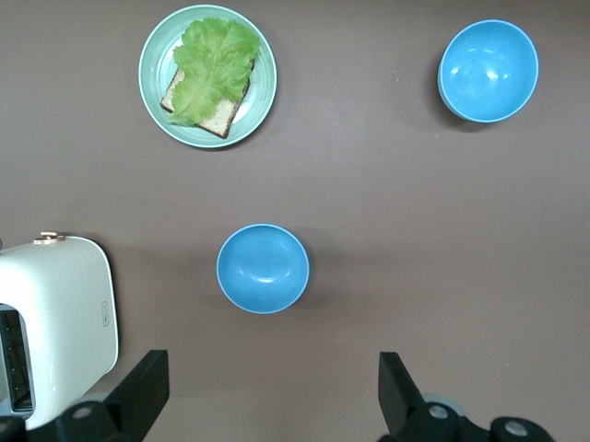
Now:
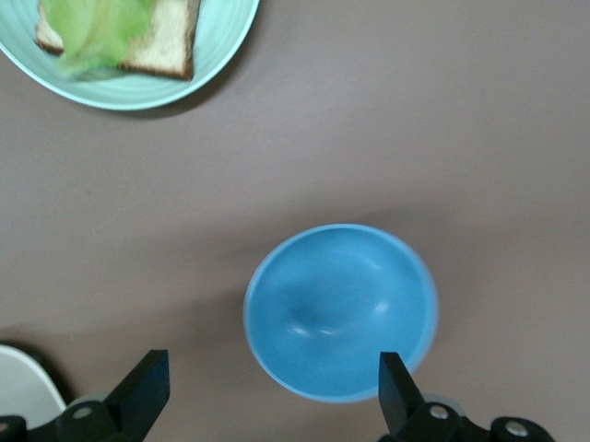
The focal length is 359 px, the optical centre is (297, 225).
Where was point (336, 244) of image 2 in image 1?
[273, 236]
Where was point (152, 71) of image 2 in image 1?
[209, 130]
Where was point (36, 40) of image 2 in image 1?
[160, 103]
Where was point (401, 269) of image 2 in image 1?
[301, 256]
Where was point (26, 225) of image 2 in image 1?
[122, 183]
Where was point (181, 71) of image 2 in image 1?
[222, 134]
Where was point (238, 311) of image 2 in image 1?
[215, 257]
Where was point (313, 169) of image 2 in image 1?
[273, 196]
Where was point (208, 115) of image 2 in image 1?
[229, 156]
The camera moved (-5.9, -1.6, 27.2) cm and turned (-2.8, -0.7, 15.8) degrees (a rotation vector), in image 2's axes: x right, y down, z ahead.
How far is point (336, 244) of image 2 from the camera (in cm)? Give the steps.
In image 1: (273, 236)
Lens distortion: small
Corrected for the turn = (273, 236) rotated by (2.8, 0.7, -15.8) degrees = (279, 224)
Disparity in x = 279 - 336 = -57 px
Pixels from centre = 279 - 297 = -18 px
Depth = (focal length · move right - pixels from centre · move ahead) / disparity = (359 · (-5.9) - (-18) · 27.2) / (-57) = (-2118.1 - (-489.6)) / (-57) = -1628.5 / (-57) = 28.6 cm
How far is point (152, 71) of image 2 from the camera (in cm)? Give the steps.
In image 1: (209, 130)
Lens distortion: small
Corrected for the turn = (209, 130) rotated by (2.8, 0.7, -15.8) degrees = (187, 139)
Disparity in y = 139 - 71 = 68 px
Pixels from centre = 139 - 225 = -86 px
Depth = (focal length · move down - pixels from centre · move ahead) / disparity = (359 · (-1.6) - (-86) · 27.2) / 68 = (-574.4 - (-2339.2)) / 68 = 1764.8 / 68 = 26.0 cm
